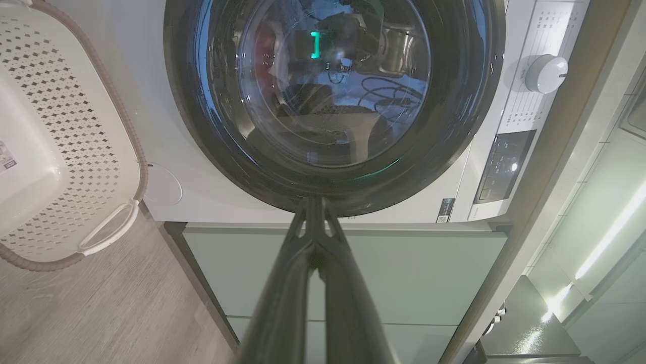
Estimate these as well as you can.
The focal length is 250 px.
Grasp planning: width of the white dial? Roughly is fine. Tell me briefly.
Answer: 6cm or so.
